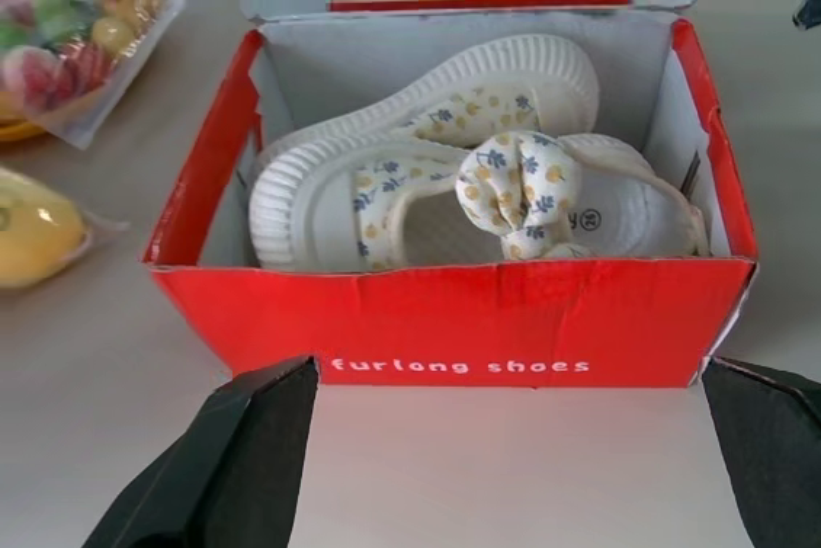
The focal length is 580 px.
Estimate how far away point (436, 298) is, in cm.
17.0
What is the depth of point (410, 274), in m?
0.16
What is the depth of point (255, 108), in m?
0.23
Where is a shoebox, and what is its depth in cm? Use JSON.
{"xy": [602, 321], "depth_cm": 18.0}
